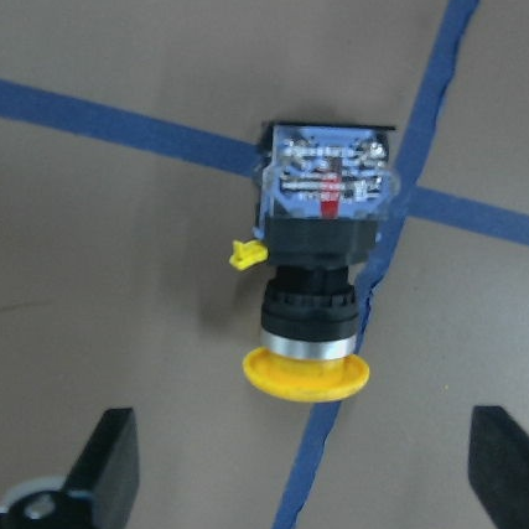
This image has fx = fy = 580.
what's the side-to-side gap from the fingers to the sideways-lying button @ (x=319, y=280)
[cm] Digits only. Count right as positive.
0.5
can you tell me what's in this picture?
a push button switch with a yellow cap and a clear-and-black body is lying on a grayish surface crossed by strips of blue tape, with dark gripper fingers at the bottom corners.
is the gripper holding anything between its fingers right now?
no, the fingers are open and not gripping anything.
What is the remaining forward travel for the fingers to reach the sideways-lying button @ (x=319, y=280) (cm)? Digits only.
1.4
